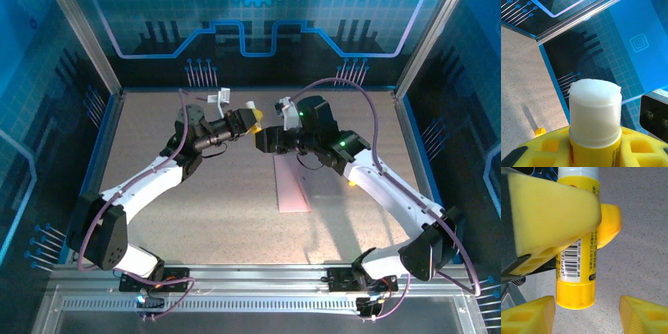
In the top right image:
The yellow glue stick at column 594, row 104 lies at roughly 1.9 inches from the camera.
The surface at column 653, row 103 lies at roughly 4.9 inches from the camera.
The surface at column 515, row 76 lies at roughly 19.6 inches from the camera.
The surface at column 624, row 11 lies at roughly 25.9 inches from the camera.
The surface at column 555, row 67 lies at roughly 31.2 inches from the camera.
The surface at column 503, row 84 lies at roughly 17.1 inches from the camera.
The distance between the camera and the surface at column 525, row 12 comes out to 22.7 inches.
